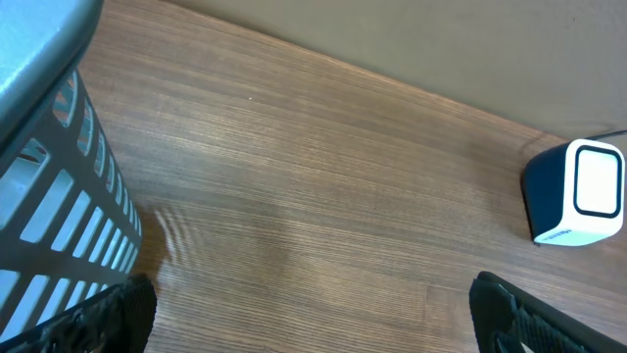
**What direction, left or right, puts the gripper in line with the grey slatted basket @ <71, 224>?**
left

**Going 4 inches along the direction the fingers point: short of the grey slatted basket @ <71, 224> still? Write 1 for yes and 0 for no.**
0

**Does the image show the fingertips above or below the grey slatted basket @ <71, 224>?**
below

